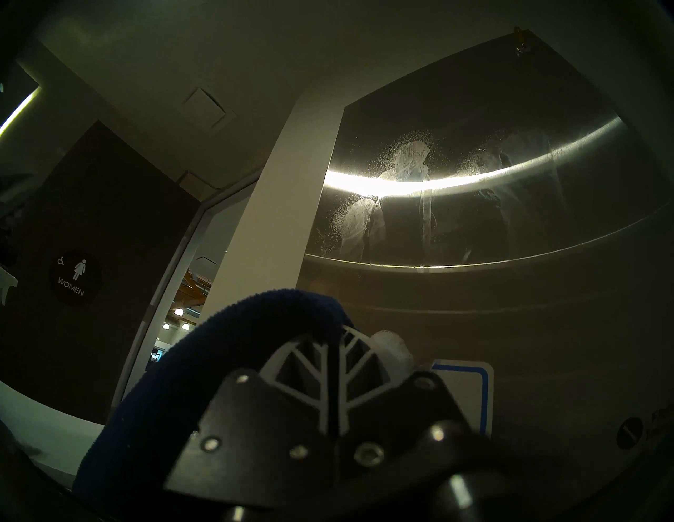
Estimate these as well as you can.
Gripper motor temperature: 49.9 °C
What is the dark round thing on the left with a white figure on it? A women's restroom sign
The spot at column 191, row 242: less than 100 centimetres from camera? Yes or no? No.
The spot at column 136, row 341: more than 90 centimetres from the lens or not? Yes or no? Yes.
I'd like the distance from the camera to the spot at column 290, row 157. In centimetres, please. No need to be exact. The estimated depth of the spot at column 290, row 157 from the camera is 59 centimetres.
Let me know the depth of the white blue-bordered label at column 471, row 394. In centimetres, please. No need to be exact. The white blue-bordered label at column 471, row 394 appears at a camera distance of 12 centimetres.
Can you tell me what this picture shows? A gripper with a dark blue cloth beside it is in front of a shiny metal surface with wet, foamy-looking smears, with an open doorway and a dark women's restroom sign to the left.
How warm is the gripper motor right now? The gripper motor is at 49.9 °C.
